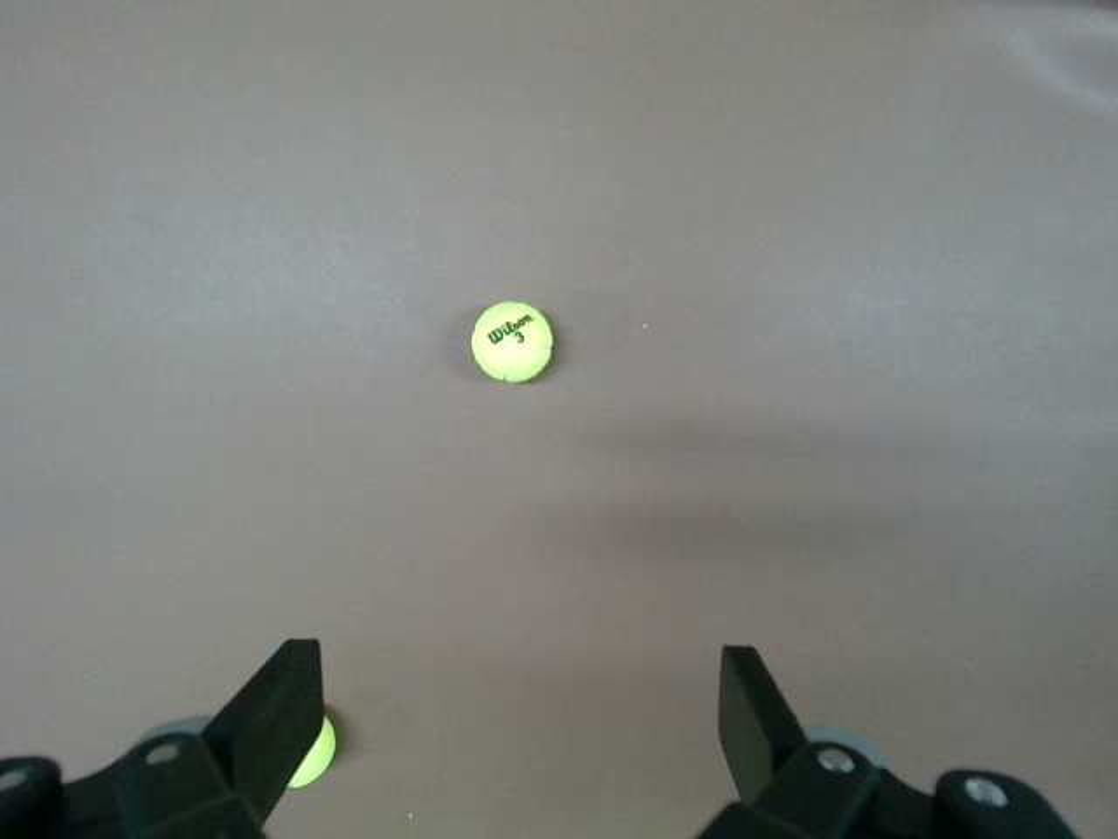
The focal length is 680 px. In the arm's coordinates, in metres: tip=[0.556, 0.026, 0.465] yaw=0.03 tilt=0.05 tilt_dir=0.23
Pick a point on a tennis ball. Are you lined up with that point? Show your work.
Tennis ball: at (510, 341)
Spot straight below the gripper: (527, 455)
Offset right in the picture ≈ -0.011 m
Offset up in the picture ≈ 0.102 m
Picture right, in the arm's axes = (cos(yaw), sin(yaw)) = (cos(0.03), sin(0.03)) = (1.000, 0.030)
Picture up, in the arm's axes = (-sin(yaw), cos(yaw)) = (-0.030, 1.000)
Move = offset right × picture right + offset up × picture up = -0.011 × (1.000, 0.030) + 0.102 × (-0.030, 1.000) = (-0.014, 0.102) m
New position = tip + move = (0.556, 0.026) + (-0.014, 0.102) = (0.542, 0.128) m
Distance to move = √((-0.014)² + 0.102²) = 0.103 m
Lined up (within 0.02 m)? 0.103 ≥ 0.02, so no
